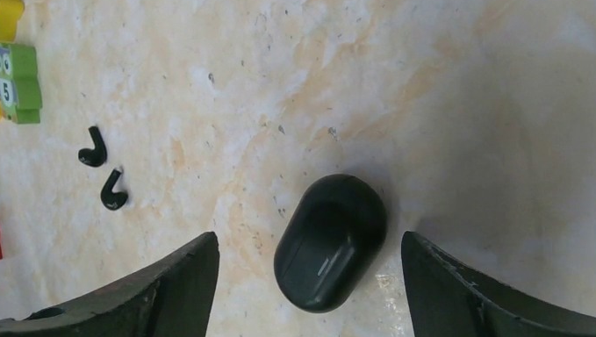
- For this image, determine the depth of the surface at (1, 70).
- 0.364 metres
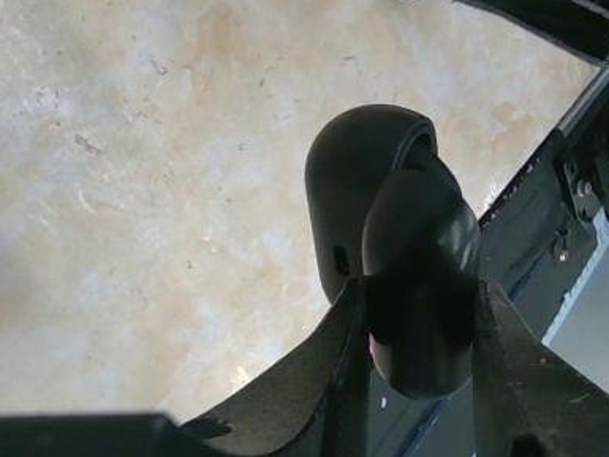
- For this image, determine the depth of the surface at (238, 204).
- 0.292 metres
